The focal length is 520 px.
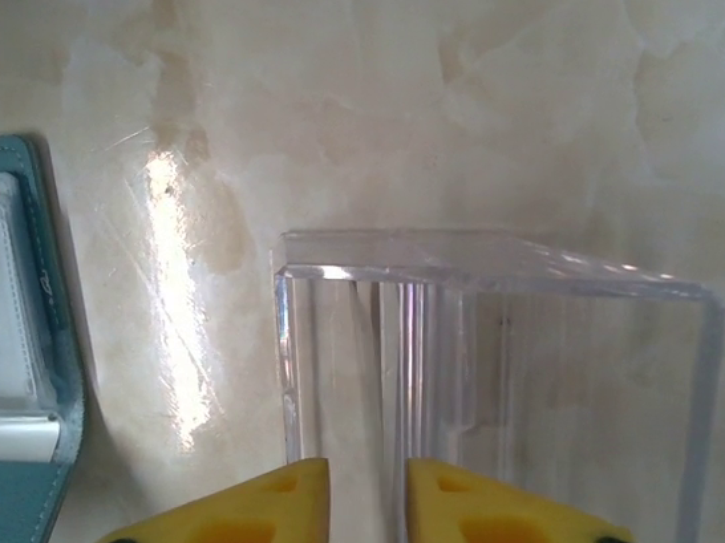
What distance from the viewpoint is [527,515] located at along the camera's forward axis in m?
0.068

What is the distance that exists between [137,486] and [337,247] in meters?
0.103

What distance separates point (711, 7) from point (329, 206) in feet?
0.319

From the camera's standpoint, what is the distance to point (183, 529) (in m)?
0.066

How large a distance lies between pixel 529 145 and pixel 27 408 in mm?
160

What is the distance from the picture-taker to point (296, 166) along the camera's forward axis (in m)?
0.138

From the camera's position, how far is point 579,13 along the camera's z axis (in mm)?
120

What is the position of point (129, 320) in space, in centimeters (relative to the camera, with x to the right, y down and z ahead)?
(-6.9, 1.5, 15.5)

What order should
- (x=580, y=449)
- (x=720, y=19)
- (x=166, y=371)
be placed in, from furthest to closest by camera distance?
(x=166, y=371)
(x=580, y=449)
(x=720, y=19)

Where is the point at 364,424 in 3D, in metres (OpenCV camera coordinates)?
(0.001, 0.043, 0.146)

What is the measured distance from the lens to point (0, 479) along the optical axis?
15.4cm

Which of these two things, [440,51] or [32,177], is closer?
[440,51]

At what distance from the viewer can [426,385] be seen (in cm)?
14.1

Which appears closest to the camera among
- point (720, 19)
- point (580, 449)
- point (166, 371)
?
point (720, 19)

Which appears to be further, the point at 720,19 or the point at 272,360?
the point at 272,360

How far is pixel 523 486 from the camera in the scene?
0.140 m

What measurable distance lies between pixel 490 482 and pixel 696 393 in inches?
3.16

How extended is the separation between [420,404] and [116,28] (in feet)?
0.429

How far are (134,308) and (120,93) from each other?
61mm

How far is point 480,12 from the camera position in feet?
0.407

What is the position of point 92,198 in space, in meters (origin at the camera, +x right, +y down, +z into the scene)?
(-0.078, -0.021, 0.151)

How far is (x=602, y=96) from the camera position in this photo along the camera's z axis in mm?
122

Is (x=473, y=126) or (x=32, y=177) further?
(x=32, y=177)
